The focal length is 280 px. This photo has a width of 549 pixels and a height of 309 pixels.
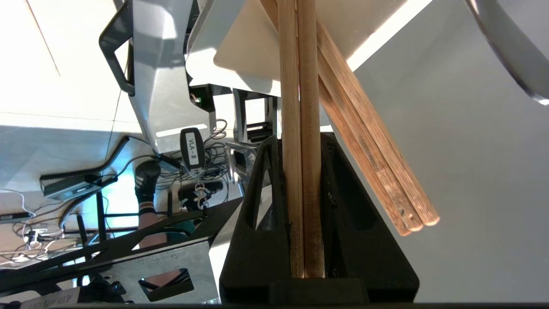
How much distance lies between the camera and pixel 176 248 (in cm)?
27.9

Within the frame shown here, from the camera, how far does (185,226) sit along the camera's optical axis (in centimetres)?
30.0

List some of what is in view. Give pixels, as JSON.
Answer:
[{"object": "chopsticks", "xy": [300, 129]}]

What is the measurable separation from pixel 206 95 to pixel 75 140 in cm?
62.9

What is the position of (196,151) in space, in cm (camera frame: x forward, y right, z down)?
(32.3, -8.9, -0.9)

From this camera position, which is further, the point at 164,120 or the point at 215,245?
the point at 164,120

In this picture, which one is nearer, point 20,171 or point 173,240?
point 173,240

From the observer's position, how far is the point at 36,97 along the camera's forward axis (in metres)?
0.763

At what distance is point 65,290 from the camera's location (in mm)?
267

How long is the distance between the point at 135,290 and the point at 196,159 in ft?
0.506

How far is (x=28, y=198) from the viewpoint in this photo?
1179 mm

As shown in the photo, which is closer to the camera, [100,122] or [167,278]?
[167,278]

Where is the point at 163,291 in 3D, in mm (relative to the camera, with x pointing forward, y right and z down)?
(312, -125, 149)

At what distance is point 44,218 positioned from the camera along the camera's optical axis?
1.357 meters

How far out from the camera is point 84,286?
0.271 meters

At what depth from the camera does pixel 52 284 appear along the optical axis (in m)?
0.262

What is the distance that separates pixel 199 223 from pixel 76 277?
0.405ft

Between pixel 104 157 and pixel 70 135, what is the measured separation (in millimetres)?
177
